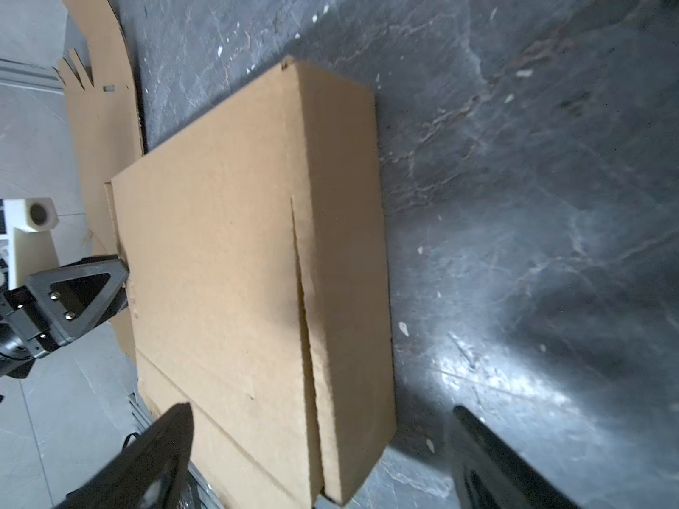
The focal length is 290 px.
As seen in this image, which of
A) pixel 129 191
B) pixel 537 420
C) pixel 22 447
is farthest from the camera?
pixel 22 447

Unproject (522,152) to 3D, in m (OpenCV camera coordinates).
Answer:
(0.062, -0.032, 0.102)

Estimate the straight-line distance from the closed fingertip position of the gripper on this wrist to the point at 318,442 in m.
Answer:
0.03

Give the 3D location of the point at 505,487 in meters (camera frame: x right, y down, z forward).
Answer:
(0.037, 0.049, 0.066)

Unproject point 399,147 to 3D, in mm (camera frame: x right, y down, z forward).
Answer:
(26, -44, 128)

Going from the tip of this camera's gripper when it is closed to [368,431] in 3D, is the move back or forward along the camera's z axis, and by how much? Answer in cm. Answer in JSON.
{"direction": "forward", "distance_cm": 3.8}

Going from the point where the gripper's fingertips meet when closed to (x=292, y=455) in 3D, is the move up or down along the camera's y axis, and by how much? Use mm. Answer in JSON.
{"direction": "down", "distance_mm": 32}

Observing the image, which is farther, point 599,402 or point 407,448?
point 407,448

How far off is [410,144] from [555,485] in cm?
13.7

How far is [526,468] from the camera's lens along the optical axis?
6.7 cm

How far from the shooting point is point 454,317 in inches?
4.98

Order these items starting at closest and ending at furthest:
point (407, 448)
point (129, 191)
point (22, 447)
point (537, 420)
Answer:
point (537, 420), point (407, 448), point (129, 191), point (22, 447)

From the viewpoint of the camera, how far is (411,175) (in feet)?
0.42

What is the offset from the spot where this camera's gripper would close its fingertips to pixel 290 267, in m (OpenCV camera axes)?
(-0.011, -0.046, 0.015)

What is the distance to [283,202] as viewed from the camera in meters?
0.11

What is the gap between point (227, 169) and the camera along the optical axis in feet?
0.42

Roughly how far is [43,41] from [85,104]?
21.5cm

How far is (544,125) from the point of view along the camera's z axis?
97mm

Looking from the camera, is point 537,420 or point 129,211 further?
point 129,211

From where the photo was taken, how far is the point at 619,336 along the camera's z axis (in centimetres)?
9.5

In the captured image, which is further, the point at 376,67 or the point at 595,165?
the point at 376,67

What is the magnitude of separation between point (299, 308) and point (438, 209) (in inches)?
2.72

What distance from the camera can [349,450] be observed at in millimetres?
121

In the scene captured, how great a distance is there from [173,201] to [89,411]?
77.2 centimetres

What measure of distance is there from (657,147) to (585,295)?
42mm

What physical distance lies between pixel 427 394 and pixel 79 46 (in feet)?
2.15

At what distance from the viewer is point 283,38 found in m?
0.16
